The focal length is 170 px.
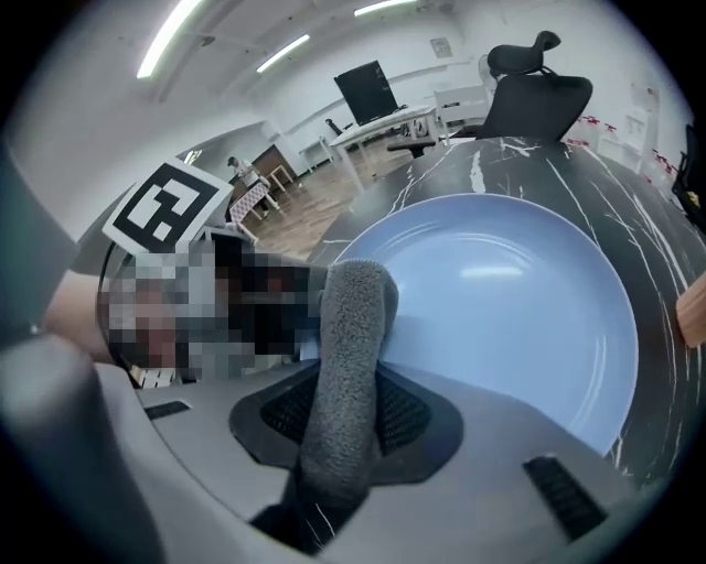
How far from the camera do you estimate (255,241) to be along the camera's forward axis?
9.380 ft

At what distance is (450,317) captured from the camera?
4.66 inches

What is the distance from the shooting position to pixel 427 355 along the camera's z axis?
11.1cm

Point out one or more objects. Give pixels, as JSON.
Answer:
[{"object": "cloth", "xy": [348, 351]}, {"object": "plate", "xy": [519, 297]}]

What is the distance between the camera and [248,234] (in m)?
2.798

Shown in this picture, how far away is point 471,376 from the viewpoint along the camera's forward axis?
89 millimetres

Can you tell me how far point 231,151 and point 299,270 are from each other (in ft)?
20.802

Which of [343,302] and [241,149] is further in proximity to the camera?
[241,149]

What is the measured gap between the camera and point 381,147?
3.229m

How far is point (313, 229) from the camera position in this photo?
6.723 feet

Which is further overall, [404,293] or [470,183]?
[470,183]

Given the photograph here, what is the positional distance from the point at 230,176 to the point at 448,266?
6584 millimetres

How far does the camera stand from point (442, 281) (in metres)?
0.138

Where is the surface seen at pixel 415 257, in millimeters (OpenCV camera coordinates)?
(64, -23, 164)

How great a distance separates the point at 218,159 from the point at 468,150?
652.8cm

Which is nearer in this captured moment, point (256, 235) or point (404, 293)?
point (404, 293)

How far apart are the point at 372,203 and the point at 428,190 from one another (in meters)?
0.096

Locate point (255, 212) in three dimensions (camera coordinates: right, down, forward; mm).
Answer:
(-2481, -1727, 3740)
